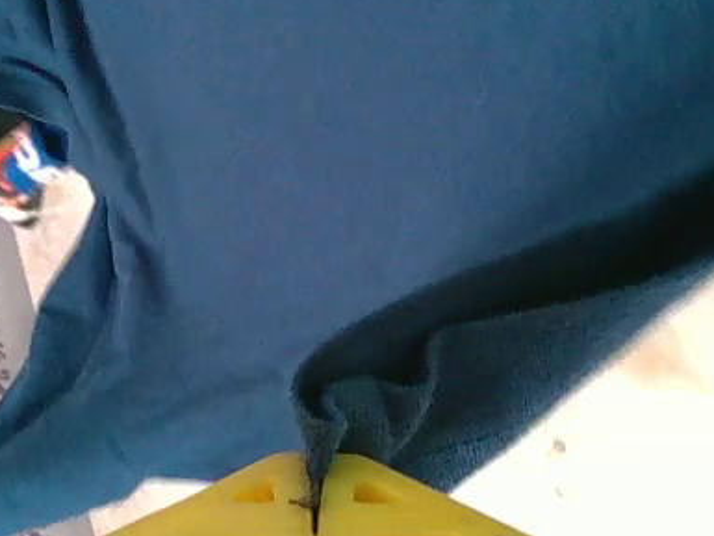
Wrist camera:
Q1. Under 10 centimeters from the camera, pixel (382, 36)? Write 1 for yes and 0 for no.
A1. 0

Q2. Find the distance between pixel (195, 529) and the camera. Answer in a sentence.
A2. Along the camera's viewing axis, pixel (195, 529) is 7.3 centimeters out.

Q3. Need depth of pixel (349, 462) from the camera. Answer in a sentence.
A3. From the look of it, pixel (349, 462) is 8.9 centimeters from the camera.

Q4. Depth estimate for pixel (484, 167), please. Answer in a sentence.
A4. Looking through the camera, pixel (484, 167) is about 24.6 centimeters away.

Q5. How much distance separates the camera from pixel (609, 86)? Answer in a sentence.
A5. The z-distance from the camera to pixel (609, 86) is 20.5 centimeters.

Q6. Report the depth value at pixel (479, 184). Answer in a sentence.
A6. From the lens, pixel (479, 184) is about 24.9 centimeters away.

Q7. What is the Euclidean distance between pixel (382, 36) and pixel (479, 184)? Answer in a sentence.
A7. The distance separating pixel (382, 36) and pixel (479, 184) is roughly 6.9 centimeters.

